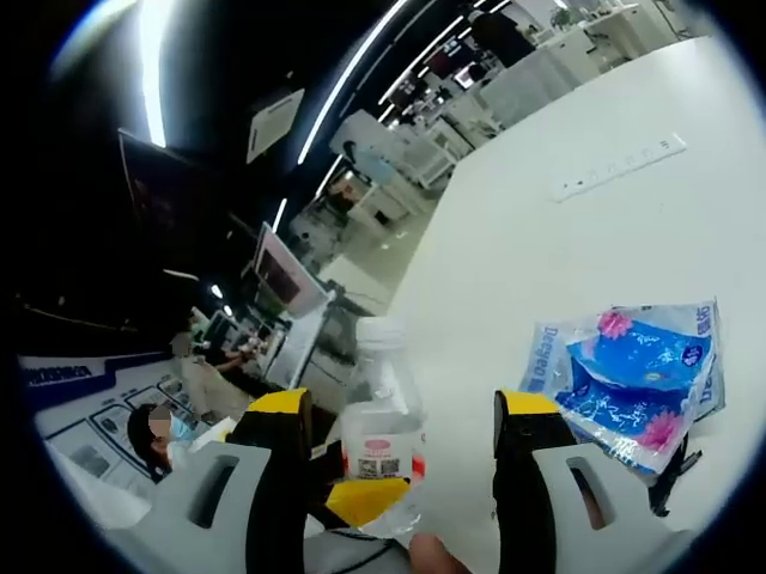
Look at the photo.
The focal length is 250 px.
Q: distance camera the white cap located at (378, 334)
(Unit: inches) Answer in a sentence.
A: From the viewpoint of this photo, the white cap located at (378, 334) is 5.6 in away.
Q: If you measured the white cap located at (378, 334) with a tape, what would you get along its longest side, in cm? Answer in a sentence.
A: The estimate for the length of the white cap located at (378, 334) is 2.9 cm.
